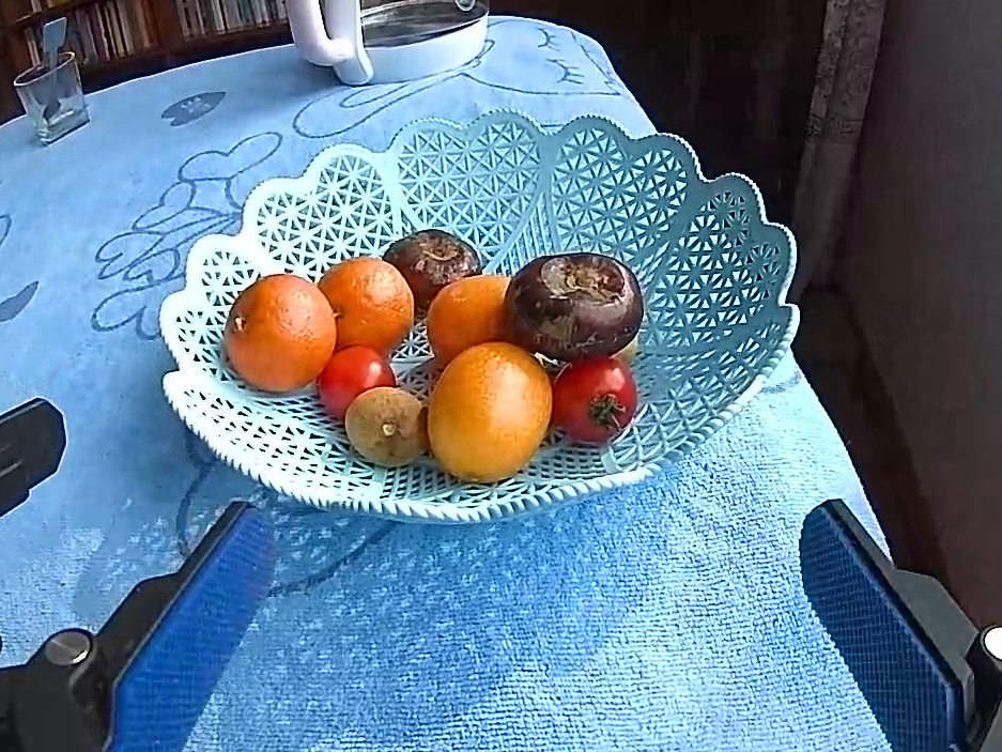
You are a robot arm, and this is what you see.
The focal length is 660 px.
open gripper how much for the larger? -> Around 0.043 metres across.
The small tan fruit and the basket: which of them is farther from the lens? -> That would be the basket.
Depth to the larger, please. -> The depth is 0.195 metres.
